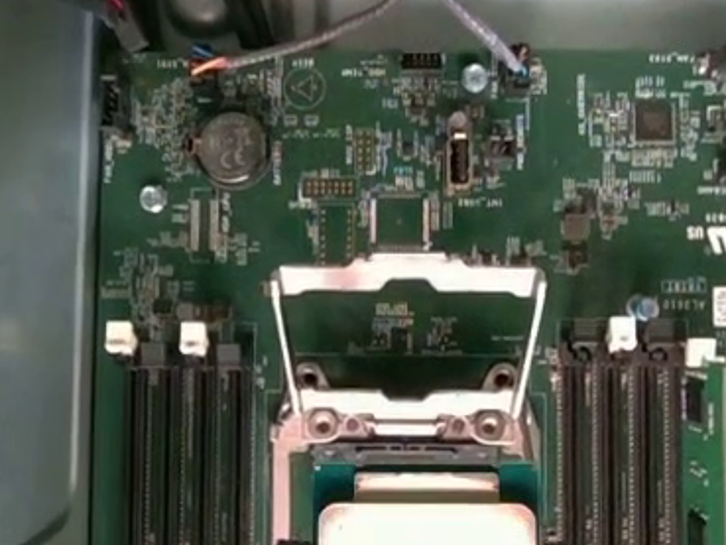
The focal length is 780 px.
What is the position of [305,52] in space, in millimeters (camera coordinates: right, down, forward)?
(-17, -66, 231)

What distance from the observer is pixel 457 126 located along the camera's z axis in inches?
8.49

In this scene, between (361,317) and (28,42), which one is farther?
(361,317)

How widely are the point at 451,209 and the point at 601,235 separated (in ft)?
0.14

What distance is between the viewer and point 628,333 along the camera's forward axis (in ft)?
0.67

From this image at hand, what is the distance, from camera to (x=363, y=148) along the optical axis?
228 mm

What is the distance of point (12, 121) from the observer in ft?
0.61

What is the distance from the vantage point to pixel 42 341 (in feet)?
0.67

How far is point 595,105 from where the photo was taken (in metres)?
0.23

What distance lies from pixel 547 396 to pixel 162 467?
11.1 centimetres

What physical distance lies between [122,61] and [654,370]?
178 mm

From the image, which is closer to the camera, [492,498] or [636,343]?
[492,498]

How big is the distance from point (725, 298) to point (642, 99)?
0.06 m

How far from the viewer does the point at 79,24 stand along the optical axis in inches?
8.70

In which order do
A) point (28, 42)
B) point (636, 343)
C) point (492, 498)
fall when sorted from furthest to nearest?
1. point (636, 343)
2. point (28, 42)
3. point (492, 498)

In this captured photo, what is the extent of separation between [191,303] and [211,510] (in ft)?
0.19

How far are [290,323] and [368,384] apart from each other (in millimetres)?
29

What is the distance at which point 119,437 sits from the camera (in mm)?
227

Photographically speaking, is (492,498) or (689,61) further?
(689,61)

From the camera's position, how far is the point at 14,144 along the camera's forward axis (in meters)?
0.19

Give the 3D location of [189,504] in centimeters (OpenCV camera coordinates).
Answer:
(-5.0, 6.6, 22.5)

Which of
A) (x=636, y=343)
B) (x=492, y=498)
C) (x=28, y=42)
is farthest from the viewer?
(x=636, y=343)

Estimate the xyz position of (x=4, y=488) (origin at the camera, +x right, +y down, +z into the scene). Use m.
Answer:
(-0.084, 0.051, 0.184)
